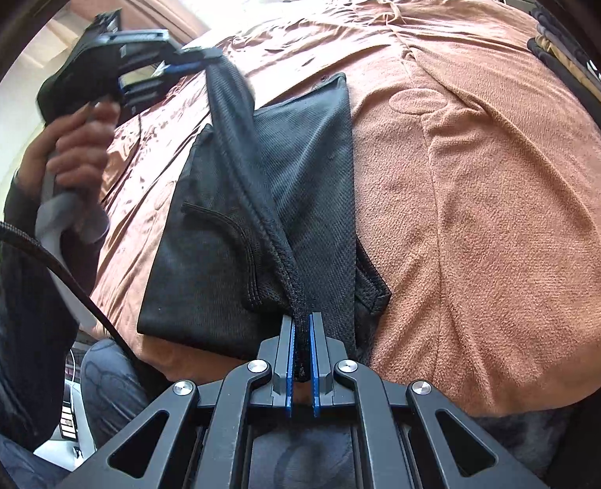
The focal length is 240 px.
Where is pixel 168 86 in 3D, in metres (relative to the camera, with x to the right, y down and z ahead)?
(-0.110, -0.133, 0.148)

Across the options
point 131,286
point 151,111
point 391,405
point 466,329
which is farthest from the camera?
point 151,111

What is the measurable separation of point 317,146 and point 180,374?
234mm

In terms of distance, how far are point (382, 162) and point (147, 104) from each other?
203 millimetres

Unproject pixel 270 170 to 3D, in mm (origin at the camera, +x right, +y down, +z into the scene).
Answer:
(-24, -61, 193)

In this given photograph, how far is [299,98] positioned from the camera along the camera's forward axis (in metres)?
0.239

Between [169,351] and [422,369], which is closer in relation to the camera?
[422,369]

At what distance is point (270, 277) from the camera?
0.134m

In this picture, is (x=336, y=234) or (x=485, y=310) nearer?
(x=485, y=310)

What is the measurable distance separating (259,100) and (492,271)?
1.225ft

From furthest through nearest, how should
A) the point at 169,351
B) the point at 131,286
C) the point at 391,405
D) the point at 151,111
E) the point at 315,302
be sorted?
1. the point at 151,111
2. the point at 131,286
3. the point at 169,351
4. the point at 315,302
5. the point at 391,405

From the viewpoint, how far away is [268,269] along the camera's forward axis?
5.39 inches

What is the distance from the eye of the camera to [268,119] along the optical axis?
0.765 feet

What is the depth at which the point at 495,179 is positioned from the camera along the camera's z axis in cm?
11.9

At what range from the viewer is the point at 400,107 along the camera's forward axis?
0.180 m

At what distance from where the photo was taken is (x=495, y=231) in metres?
0.109

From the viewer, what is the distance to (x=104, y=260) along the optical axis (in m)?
0.377

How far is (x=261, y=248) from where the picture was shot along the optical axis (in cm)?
14.2

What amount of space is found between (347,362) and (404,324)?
1.98 inches

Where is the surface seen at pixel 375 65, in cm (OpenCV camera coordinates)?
(9.4, -22.7, 23.4)

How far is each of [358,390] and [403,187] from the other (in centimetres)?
13.3

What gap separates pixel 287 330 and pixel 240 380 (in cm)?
3.8

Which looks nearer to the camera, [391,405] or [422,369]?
[391,405]
